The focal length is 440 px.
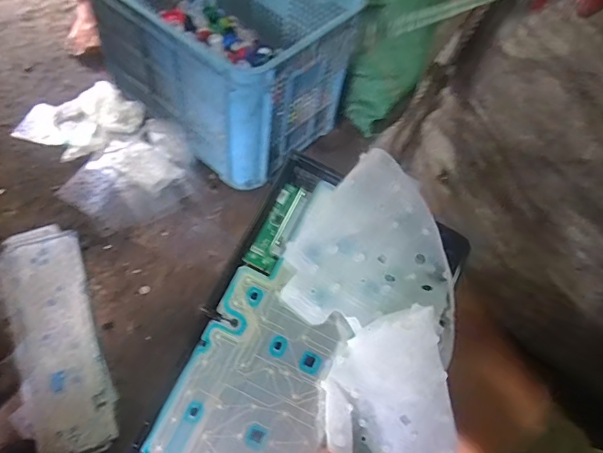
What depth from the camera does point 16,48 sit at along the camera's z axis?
115.4 centimetres

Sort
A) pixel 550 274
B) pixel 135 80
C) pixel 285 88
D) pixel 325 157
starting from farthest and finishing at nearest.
1. pixel 325 157
2. pixel 135 80
3. pixel 285 88
4. pixel 550 274

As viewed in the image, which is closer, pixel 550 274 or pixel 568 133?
pixel 568 133

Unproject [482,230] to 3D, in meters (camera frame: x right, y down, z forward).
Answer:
(0.278, 0.011, 0.716)

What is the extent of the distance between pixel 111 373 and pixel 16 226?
15.07 inches

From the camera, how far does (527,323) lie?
0.695 metres

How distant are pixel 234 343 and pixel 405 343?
10.4 cm

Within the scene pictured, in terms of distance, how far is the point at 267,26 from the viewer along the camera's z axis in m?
1.110

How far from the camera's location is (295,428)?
25.9 centimetres

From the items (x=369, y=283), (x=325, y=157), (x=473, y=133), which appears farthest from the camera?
(x=325, y=157)

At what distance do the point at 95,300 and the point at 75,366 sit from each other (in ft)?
0.425

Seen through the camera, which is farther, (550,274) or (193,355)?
(550,274)

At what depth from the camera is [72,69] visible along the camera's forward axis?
1.130 meters

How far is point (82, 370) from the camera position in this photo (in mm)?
725

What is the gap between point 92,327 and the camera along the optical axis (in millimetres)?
764

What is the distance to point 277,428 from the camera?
0.258 metres

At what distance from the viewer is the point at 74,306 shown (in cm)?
77.8

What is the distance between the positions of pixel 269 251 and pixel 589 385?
62.3 centimetres

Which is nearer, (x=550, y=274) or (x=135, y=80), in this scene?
(x=550, y=274)

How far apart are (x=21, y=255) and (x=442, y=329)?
0.837 m

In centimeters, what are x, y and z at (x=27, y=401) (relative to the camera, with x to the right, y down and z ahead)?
(-46.7, 29.7, 68.5)

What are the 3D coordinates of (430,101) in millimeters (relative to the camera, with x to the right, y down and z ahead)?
(214, -205, 796)

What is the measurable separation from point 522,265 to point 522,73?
257mm
